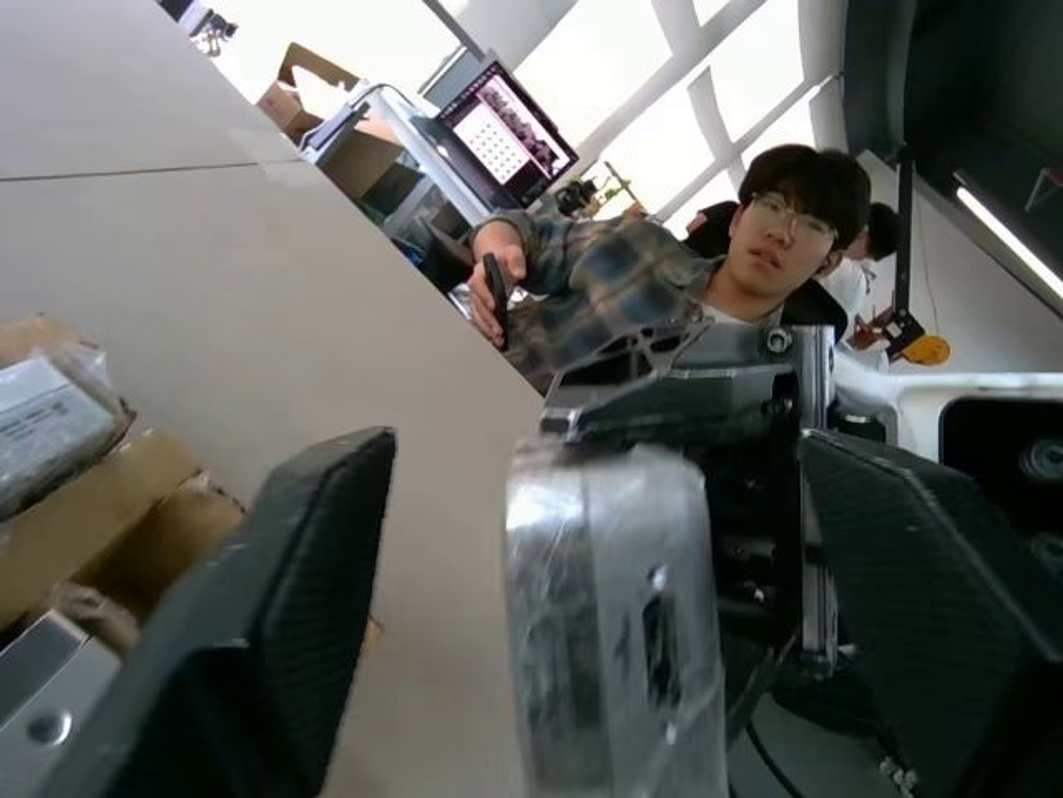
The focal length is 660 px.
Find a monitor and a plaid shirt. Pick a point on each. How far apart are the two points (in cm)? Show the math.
Monitor: at (492, 117), depth ≈ 147.6 cm
Plaid shirt: at (615, 275), depth ≈ 100.4 cm
Offset across the image ≈ 50.0 cm
Depth offset = 147.6 − 100.4 = 47.2 cm
Straight-line distance = √(offset across the image² + depth offset²) = √(50.0² + 47.2²) = 68.8 cm
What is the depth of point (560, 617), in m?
0.081
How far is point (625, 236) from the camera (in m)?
1.025
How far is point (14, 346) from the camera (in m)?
0.168
